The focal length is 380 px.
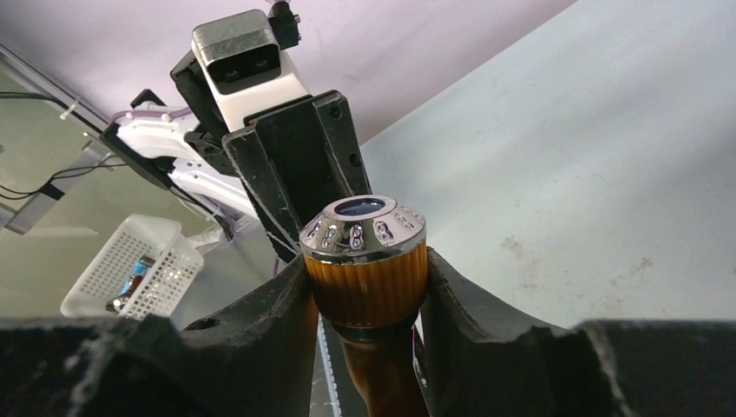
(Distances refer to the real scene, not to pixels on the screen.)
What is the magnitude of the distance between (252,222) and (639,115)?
2.412 feet

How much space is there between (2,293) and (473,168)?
4.538ft

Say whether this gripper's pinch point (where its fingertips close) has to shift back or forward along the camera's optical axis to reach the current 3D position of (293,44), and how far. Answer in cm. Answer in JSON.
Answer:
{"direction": "forward", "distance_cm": 7.4}

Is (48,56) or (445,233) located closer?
(445,233)

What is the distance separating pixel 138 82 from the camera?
25.78 inches

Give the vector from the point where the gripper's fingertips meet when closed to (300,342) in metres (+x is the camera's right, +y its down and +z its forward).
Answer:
(-0.018, 0.017, -0.051)

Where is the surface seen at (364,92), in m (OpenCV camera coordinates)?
(-0.013, -0.242, 0.777)

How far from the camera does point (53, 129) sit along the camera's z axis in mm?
648

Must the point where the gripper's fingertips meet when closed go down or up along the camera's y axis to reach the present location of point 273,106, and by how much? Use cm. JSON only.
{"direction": "up", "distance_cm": 8.5}

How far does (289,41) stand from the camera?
8.67 inches

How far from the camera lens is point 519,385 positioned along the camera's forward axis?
4.9 centimetres

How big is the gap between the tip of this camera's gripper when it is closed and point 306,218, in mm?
132

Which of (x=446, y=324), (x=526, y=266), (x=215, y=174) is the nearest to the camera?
(x=446, y=324)

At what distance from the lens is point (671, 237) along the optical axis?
0.407 metres

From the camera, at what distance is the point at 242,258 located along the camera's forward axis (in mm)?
778

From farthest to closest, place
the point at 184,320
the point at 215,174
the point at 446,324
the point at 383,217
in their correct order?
the point at 184,320 → the point at 215,174 → the point at 383,217 → the point at 446,324

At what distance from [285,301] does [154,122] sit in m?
0.451

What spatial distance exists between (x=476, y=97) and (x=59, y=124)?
2.465ft

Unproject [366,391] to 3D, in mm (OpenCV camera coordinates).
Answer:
(-1, 57, 116)

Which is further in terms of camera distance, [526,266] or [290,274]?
[526,266]

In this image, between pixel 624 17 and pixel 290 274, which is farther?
pixel 624 17

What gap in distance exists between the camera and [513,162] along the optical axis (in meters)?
0.576

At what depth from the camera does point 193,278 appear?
0.813 meters

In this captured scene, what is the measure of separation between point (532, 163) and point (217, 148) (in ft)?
1.433

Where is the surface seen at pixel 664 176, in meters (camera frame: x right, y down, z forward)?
(0.357, -0.039, 0.450)

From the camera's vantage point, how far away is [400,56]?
74.8 centimetres

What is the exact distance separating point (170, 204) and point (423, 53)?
2.339 ft
